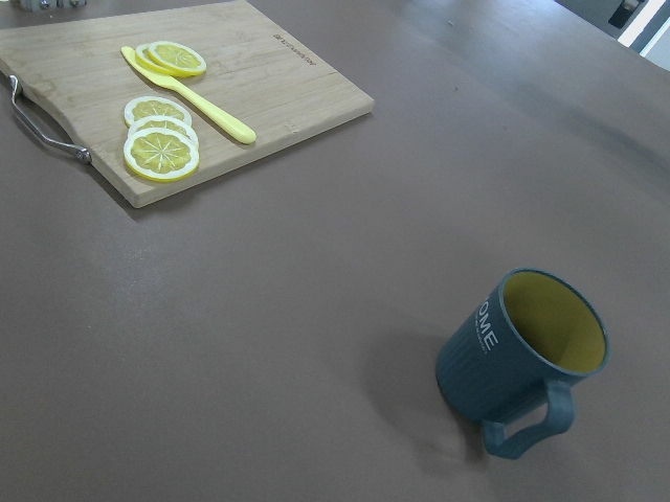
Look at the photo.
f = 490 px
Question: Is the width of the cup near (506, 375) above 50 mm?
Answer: yes

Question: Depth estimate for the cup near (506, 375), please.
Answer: Looks like 0.314 m.

